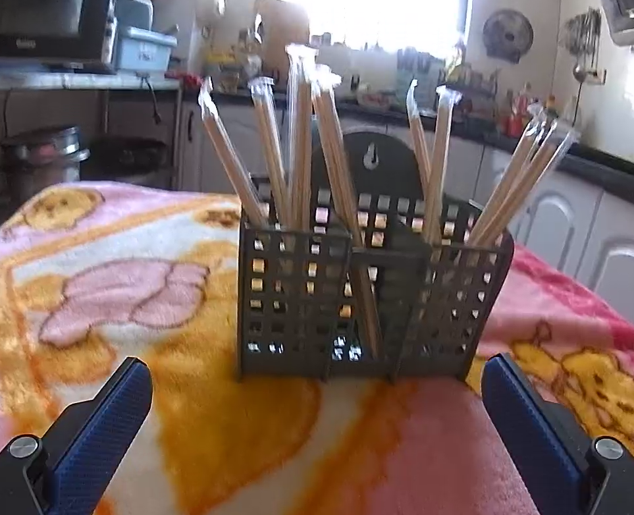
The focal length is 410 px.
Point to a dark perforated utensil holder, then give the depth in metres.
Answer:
[364, 301], 0.254 metres

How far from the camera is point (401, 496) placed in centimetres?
18.2

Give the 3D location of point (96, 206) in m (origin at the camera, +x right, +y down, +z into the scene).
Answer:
(-0.329, -0.076, 0.540)

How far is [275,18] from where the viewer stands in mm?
1841

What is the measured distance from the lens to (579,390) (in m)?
0.277

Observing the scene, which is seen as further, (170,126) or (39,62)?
(170,126)

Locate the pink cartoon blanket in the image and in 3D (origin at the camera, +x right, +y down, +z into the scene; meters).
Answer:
(114,334), at (-0.151, 0.058, 0.274)

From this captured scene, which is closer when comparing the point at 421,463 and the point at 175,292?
the point at 421,463

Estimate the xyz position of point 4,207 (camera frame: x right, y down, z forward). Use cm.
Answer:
(-80.8, -12.7, 81.7)

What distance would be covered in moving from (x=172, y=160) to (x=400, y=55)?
1.260 meters

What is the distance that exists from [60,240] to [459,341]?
1.431 ft

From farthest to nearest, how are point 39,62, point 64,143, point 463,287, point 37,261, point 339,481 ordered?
point 64,143 > point 39,62 > point 37,261 > point 463,287 > point 339,481

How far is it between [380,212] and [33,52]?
759 millimetres

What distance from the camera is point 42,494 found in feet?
0.176

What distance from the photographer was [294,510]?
0.555 feet

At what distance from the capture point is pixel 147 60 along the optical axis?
125.2 centimetres

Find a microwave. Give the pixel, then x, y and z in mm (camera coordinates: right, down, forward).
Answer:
(28, 5), at (-556, -487, 521)

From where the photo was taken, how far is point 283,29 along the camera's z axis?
186.4 cm

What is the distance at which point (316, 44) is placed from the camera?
194.1cm

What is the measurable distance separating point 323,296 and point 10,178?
964 millimetres
